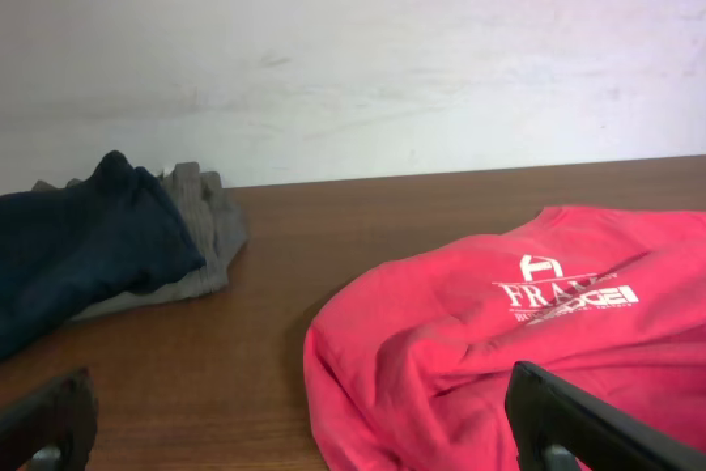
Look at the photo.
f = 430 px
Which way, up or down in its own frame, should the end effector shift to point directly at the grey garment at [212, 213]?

down

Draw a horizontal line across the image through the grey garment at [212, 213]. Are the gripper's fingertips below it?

yes

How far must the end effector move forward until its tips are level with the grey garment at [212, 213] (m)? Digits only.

0.40

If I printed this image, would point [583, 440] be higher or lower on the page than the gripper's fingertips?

lower

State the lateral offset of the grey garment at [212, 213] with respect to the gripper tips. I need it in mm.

left: 111

